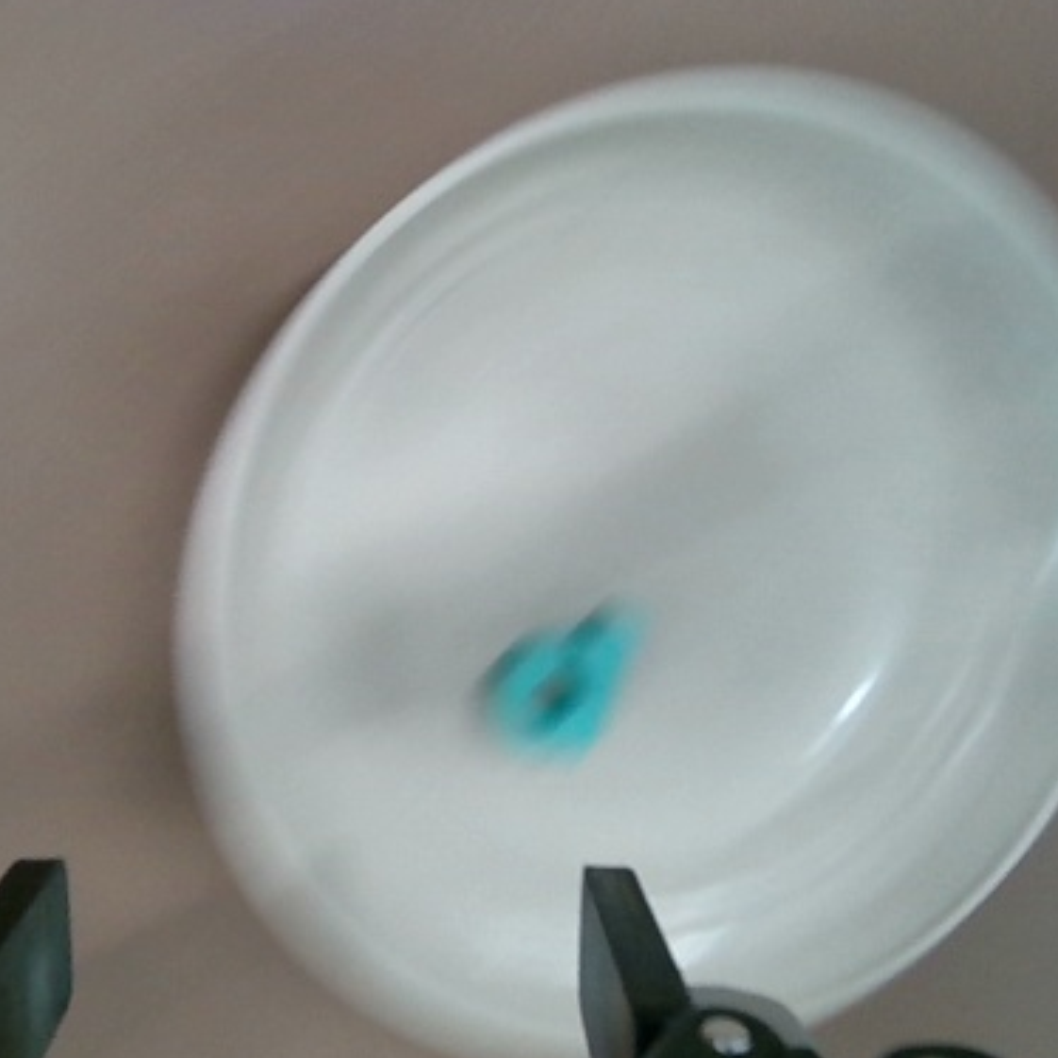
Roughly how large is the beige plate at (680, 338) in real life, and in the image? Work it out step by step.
Actual size ≈ 23.3 cm
Edge pixels: (289, 951), (1042, 199)
Size in the image = √((1042 − 289)² + (951 − 199)²) = 1064 px
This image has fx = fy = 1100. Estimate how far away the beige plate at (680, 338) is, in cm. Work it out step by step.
Depth = focal length × actual size / size in the image = 1100 × 23.3 / 1064 = 24.1 cm
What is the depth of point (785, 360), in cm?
22.8
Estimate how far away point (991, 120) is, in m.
0.231
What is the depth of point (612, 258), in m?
0.215
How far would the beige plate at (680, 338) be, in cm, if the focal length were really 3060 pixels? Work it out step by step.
Depth = focal length × actual size / size in the image = 3060 × 23.3 / 1064 = 67.0 cm
